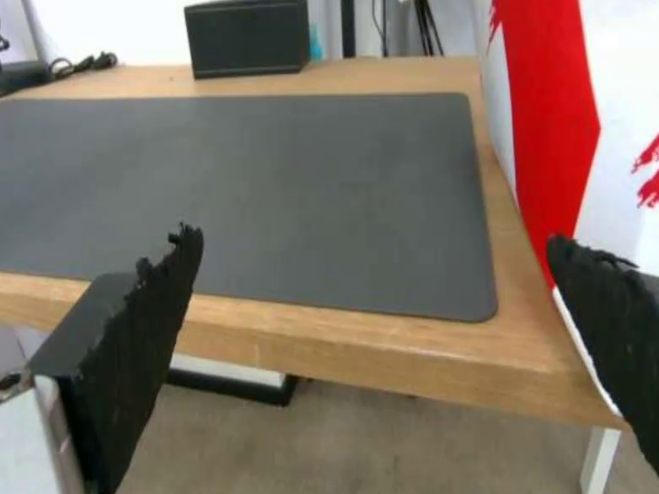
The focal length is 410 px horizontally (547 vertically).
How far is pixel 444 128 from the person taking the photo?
1.503 feet

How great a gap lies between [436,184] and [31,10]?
1.114 metres

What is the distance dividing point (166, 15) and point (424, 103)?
0.659 m

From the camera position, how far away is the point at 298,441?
1144 mm

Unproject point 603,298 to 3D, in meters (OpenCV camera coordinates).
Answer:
(0.069, 0.010, 0.101)

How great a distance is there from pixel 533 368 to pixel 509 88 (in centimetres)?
10.7

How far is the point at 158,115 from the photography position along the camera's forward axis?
58.1cm

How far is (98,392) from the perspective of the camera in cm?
7.6

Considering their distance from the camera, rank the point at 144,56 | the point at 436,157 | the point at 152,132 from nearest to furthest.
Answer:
the point at 436,157
the point at 152,132
the point at 144,56

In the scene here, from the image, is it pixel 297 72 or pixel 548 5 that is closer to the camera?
pixel 548 5

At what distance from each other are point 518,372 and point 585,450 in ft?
3.615

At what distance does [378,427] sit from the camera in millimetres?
1159

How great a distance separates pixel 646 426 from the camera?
89mm

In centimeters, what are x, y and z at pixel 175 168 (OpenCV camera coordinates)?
(-15.9, -6.1, 42.9)

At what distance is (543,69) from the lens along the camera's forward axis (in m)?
0.177

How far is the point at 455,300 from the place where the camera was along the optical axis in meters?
0.239

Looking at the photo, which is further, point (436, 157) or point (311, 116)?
point (311, 116)

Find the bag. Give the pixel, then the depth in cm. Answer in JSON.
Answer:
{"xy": [632, 109], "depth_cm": 14.5}

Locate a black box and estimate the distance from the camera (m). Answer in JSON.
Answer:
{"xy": [248, 34], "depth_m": 0.726}
